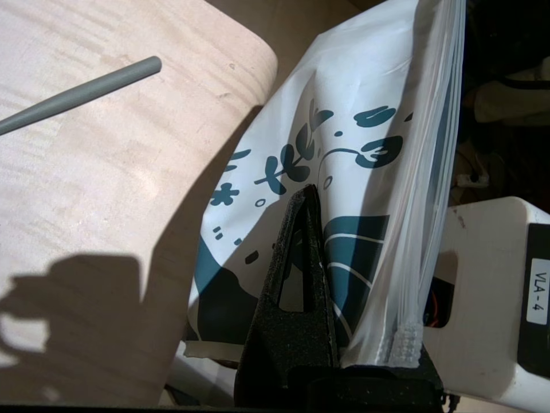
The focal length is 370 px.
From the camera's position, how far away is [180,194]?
0.906 feet

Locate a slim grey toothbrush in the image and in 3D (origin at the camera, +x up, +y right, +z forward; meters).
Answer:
[50,106], at (0.063, -0.142, 0.241)

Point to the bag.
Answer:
[354, 115]

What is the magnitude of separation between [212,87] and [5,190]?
15.9 cm

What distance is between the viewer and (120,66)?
27.1 centimetres

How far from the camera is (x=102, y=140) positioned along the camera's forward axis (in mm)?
257

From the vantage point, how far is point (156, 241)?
263 mm

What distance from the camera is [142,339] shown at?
0.250 metres

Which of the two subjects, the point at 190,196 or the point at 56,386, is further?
the point at 190,196

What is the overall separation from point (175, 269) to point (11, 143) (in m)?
0.128

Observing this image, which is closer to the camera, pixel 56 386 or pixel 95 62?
pixel 56 386

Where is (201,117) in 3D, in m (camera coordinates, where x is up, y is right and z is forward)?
(0.069, -0.057, 0.293)

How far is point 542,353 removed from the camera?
0.681 feet

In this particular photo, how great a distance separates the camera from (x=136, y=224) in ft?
0.850

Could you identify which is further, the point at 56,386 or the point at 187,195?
the point at 187,195

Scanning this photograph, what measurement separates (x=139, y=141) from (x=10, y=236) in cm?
9.9

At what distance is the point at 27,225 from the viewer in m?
0.231

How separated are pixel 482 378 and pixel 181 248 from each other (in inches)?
8.53

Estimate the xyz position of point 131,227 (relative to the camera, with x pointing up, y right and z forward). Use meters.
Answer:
(-0.014, -0.098, 0.257)
